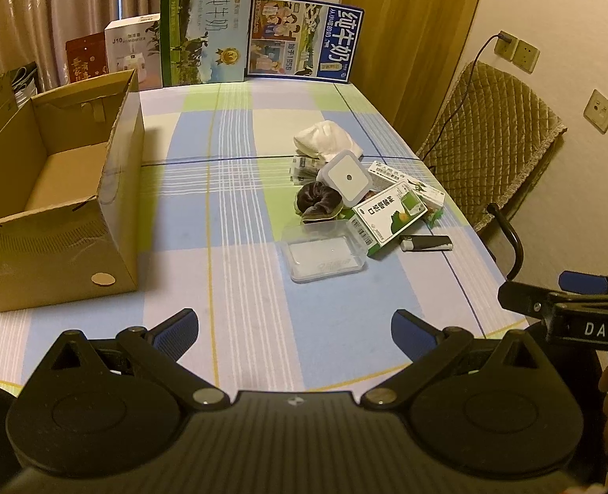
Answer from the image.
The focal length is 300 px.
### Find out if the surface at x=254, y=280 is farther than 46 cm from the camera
no

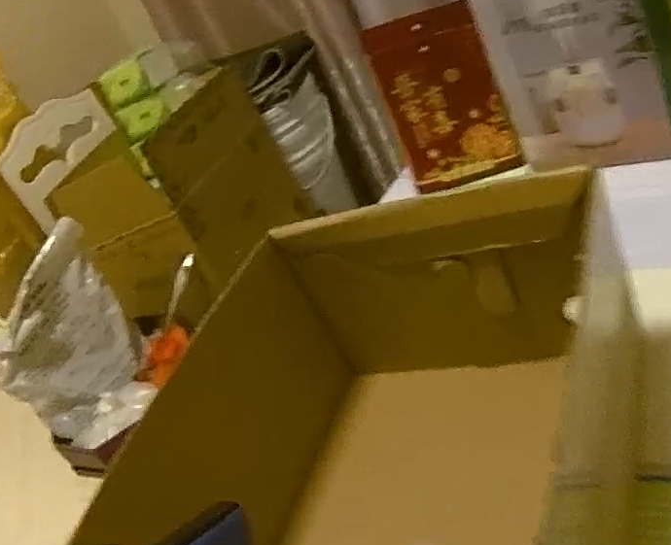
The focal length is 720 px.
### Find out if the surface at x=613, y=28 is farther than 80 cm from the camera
no

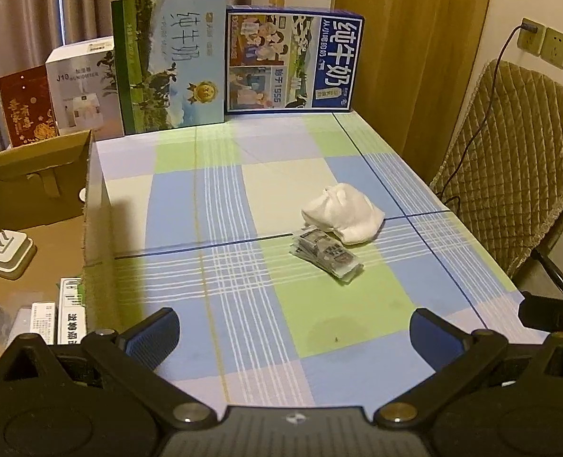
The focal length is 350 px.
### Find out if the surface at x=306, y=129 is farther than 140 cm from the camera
no

